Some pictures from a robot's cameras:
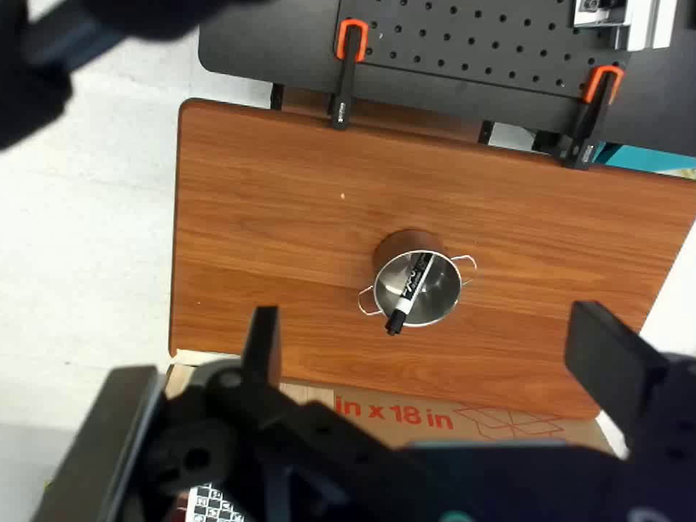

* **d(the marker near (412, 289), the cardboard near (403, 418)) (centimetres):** 17.3
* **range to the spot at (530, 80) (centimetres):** 57.1
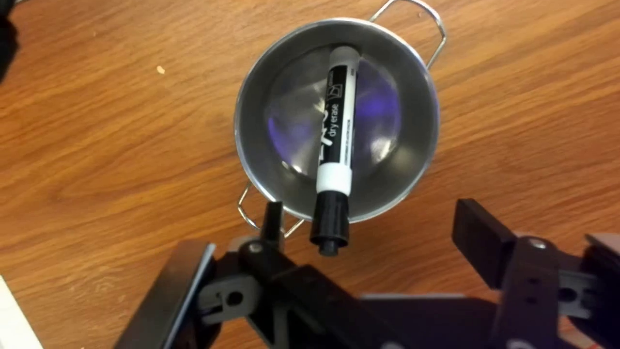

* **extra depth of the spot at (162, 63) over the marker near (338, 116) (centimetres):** 3.7
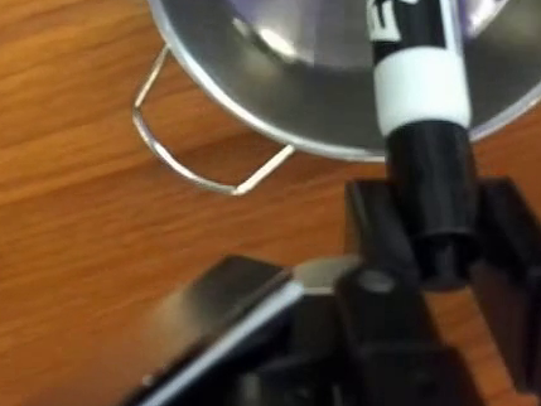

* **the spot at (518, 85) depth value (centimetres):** 20.3
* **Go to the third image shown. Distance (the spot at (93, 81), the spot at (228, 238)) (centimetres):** 6.0
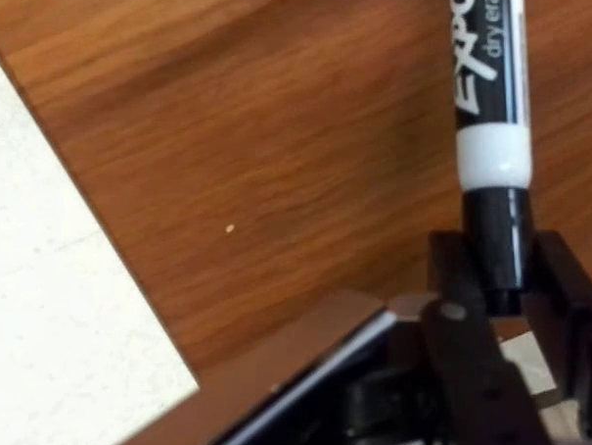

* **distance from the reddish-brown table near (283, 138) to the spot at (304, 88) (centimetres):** 1.6
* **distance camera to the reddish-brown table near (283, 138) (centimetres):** 21.8
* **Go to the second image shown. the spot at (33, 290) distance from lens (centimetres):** 28.3
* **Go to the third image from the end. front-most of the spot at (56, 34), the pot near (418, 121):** pot near (418, 121)
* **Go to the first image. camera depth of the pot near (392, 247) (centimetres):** 61.2
